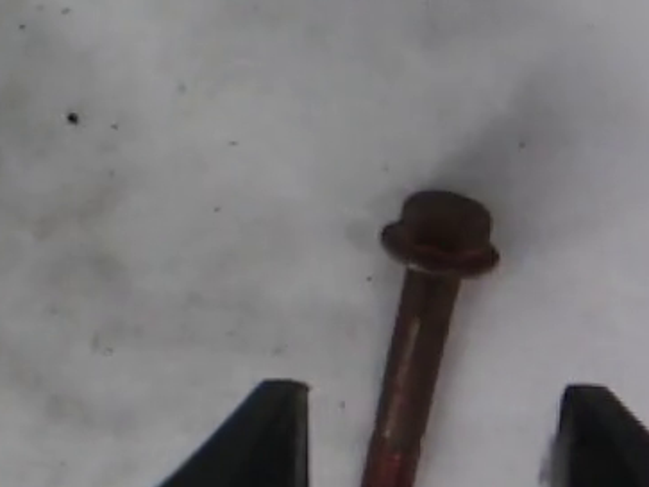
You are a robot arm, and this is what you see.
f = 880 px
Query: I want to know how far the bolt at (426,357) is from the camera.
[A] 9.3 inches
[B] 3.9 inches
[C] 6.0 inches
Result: [C] 6.0 inches
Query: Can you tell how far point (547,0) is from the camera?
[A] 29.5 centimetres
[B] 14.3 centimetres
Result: [B] 14.3 centimetres
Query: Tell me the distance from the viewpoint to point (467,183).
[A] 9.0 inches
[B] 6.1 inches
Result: [B] 6.1 inches
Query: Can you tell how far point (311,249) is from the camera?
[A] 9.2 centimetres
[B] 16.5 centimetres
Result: [B] 16.5 centimetres
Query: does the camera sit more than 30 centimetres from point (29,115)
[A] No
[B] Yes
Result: [A] No
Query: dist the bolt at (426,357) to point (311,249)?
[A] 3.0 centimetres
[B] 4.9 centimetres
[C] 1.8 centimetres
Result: [A] 3.0 centimetres
